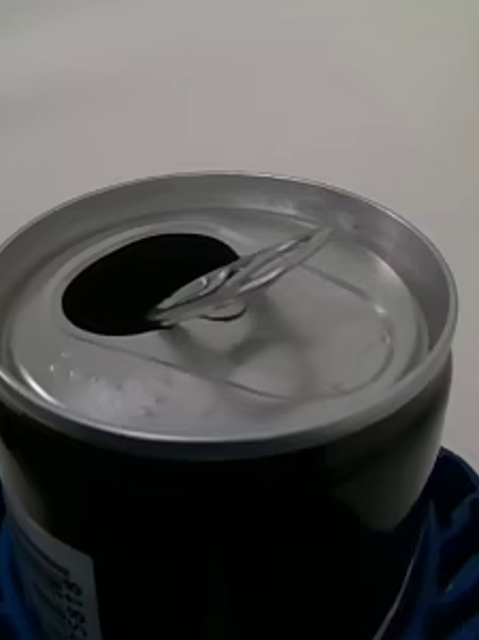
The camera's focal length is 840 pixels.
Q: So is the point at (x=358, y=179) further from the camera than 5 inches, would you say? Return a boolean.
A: true
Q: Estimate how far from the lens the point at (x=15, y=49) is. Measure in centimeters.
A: 39.4 centimeters
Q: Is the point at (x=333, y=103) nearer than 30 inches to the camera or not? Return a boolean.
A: true
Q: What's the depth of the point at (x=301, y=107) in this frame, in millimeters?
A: 338 millimeters
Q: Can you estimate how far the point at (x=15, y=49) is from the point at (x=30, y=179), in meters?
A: 0.124 meters
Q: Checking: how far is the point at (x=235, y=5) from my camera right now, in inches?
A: 16.7 inches
